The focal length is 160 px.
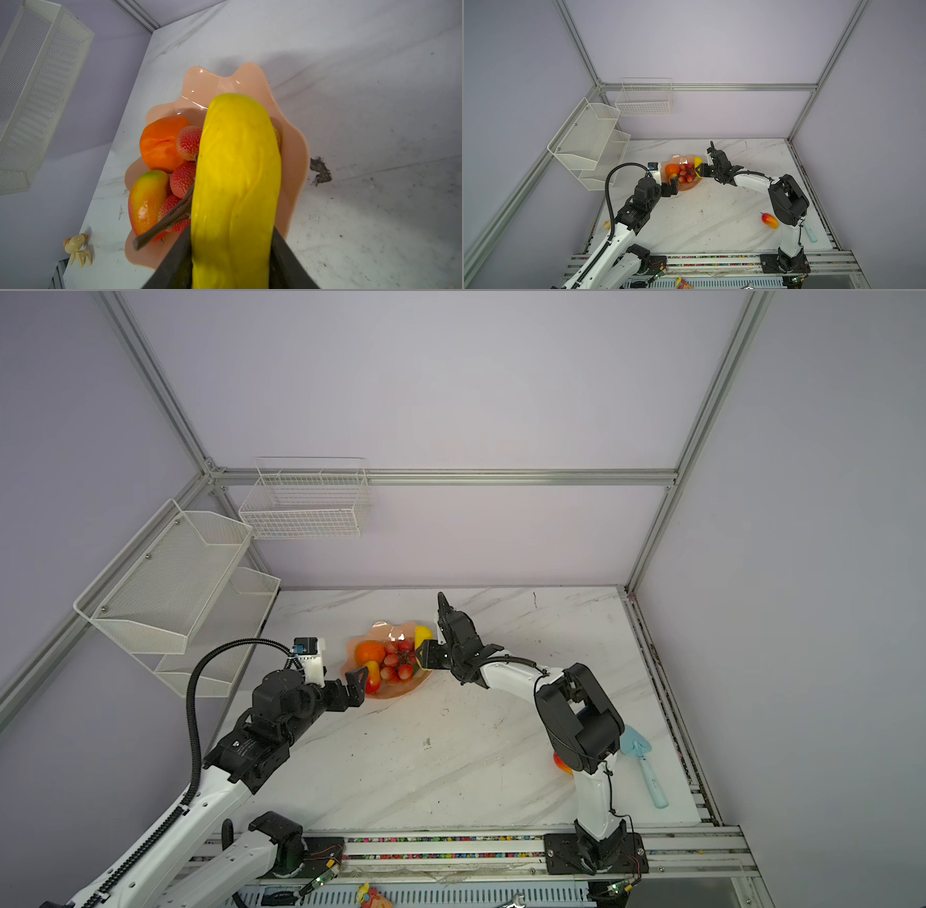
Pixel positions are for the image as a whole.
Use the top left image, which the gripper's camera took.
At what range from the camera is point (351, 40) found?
183 mm

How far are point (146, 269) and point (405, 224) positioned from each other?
33.8 centimetres

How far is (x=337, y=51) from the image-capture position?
0.618 ft

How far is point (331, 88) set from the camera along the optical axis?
182mm

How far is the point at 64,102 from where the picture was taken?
0.327 meters

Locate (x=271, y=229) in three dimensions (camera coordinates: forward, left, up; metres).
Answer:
(0.071, -0.019, -0.037)

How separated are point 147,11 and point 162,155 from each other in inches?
20.29

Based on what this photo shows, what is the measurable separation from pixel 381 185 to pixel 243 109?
0.148 metres

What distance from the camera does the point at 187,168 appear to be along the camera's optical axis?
0.171 meters

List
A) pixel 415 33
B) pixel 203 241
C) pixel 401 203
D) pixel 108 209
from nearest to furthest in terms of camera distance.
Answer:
pixel 203 241 < pixel 401 203 < pixel 415 33 < pixel 108 209

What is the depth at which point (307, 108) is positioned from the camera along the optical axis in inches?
7.50

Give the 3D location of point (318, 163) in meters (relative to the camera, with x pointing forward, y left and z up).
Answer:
(0.171, -0.095, -0.024)

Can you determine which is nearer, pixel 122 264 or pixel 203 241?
pixel 203 241

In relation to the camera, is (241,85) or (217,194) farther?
(241,85)

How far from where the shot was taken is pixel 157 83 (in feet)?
1.348

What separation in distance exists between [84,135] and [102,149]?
0.058m

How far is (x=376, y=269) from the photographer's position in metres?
0.129
